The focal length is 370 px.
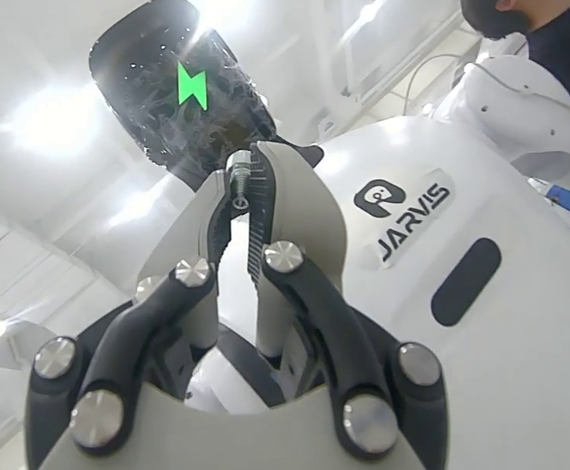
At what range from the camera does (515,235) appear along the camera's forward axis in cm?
28.5

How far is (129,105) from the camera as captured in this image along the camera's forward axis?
363mm

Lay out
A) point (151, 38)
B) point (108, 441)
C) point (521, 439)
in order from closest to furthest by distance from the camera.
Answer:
point (108, 441) < point (521, 439) < point (151, 38)

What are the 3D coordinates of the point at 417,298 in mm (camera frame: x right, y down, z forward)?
(86, 38, 262)

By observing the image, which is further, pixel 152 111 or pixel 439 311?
pixel 152 111

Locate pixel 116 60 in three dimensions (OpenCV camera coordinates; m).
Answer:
(-0.171, -0.183, 0.346)

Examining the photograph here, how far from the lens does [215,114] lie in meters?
0.367

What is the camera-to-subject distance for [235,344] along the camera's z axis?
1.033 feet

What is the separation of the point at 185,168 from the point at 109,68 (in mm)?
135

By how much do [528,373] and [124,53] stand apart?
428mm

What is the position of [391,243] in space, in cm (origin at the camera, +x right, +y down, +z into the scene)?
(7.3, 0.4, 26.6)

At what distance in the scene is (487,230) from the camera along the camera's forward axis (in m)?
0.279

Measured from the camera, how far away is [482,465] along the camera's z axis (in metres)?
0.268

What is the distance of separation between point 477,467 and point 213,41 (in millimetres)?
423

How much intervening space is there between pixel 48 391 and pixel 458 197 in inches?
10.77

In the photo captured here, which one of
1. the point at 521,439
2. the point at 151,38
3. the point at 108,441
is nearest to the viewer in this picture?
the point at 108,441

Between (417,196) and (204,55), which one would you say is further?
(204,55)

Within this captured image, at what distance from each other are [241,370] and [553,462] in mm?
203

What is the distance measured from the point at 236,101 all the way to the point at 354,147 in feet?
0.428

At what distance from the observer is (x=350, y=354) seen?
7.6 centimetres

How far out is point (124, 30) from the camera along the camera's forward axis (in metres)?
0.345

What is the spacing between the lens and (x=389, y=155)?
314 mm

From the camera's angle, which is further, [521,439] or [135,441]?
[521,439]
